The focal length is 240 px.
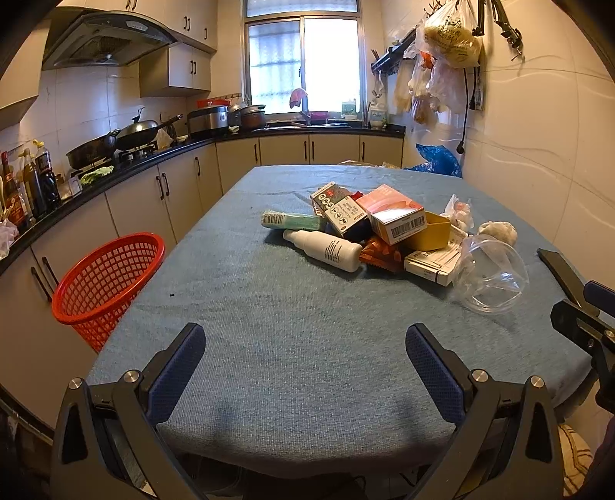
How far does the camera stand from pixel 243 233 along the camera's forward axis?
319mm

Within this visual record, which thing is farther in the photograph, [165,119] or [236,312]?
[165,119]

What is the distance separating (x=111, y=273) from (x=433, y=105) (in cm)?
141.7

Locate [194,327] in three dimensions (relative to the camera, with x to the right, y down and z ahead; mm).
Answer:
(-51, 33, 97)

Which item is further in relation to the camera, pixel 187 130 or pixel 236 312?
pixel 187 130

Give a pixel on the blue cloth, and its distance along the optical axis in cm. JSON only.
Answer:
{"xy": [292, 369], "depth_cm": 14.9}

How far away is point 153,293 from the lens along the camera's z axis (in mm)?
209

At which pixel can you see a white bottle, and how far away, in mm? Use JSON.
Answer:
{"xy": [327, 250], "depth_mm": 239}

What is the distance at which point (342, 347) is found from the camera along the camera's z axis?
0.539ft

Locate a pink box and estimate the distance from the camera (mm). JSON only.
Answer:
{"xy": [392, 215], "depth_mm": 216}

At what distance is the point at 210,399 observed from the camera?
0.412 feet

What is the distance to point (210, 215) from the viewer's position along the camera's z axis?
0.38 metres

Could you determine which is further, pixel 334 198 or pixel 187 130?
pixel 187 130

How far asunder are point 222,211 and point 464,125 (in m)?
1.01

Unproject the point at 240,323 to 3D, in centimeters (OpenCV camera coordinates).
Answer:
(-5.4, 5.7, 18.5)

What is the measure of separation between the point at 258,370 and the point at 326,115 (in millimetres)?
2214

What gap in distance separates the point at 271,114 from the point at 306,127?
2.294 feet

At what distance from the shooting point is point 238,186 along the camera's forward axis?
511 millimetres

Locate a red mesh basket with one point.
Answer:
[104,285]

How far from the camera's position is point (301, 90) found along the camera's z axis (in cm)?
164.0

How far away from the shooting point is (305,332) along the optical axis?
6.99 inches
